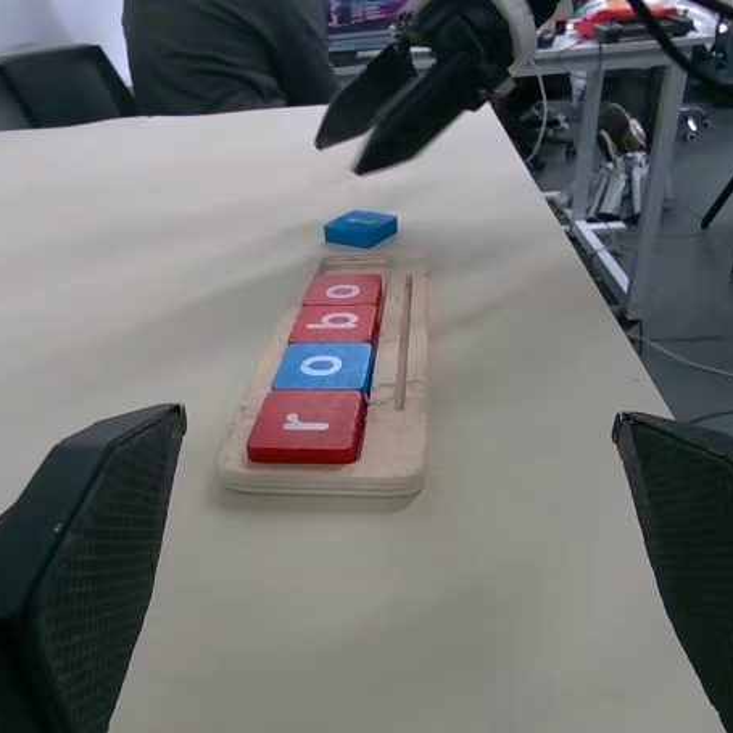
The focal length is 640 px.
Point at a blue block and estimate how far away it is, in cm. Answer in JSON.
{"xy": [356, 229], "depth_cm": 33.3}
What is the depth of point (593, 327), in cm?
25.5
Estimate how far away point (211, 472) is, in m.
0.202
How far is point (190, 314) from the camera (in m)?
0.296
